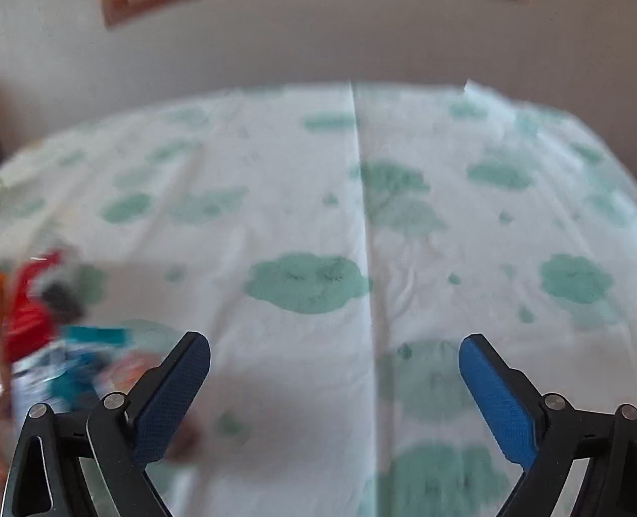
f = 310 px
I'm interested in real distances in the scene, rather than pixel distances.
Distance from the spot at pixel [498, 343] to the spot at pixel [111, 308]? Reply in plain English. As the crow flies, the spot at pixel [111, 308] to the spot at pixel [498, 343] is 24.2 cm.
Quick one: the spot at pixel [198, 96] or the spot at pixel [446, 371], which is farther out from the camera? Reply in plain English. As for the spot at pixel [446, 371] and the spot at pixel [198, 96], the farther away is the spot at pixel [198, 96].
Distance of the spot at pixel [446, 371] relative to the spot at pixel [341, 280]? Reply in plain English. The distance from the spot at pixel [341, 280] to the spot at pixel [446, 371] is 8.0 cm.
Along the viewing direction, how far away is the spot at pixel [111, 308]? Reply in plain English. The distance between the camera and the spot at pixel [111, 308] comes out to 17.7 cm.
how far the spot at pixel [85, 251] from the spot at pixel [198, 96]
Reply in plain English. Taking depth into account, the spot at pixel [85, 251] and the spot at pixel [198, 96] are 106.6 cm apart.
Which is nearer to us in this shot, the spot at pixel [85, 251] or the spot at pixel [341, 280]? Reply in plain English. Comparing the spot at pixel [85, 251] with the spot at pixel [341, 280], the nearer to the camera is the spot at pixel [341, 280].
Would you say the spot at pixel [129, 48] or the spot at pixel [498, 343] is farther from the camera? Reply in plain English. In terms of distance to the camera, between the spot at pixel [129, 48] and the spot at pixel [498, 343] the larger belongs to the spot at pixel [129, 48].
